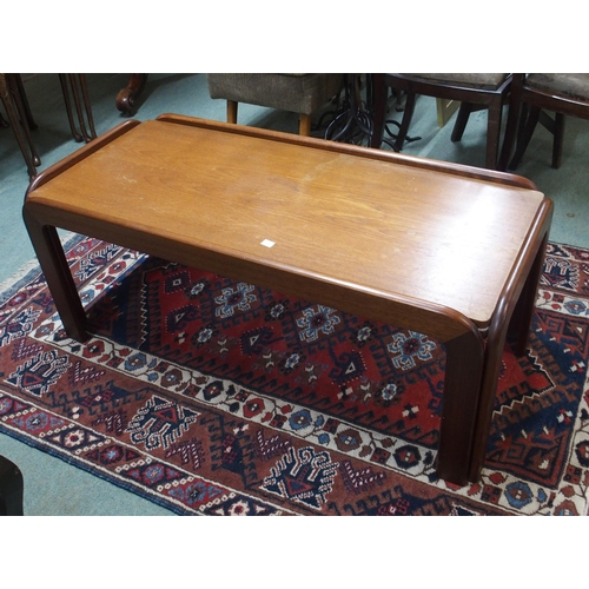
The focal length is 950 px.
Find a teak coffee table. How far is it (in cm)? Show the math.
Position in the image: (317, 238)
Endpoints: (45, 171), (533, 298)
Span in pixels = √((533 − 45)² + (298 − 171)²) = 504 px
Physical span ≈ 118.3 cm
Depth = focal length × physical span ÷ span in pixels = 950 × 118.3 ÷ 504 = 223.0 cm
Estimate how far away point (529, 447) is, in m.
2.239
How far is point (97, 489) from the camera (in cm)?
221.6
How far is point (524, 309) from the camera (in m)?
2.360
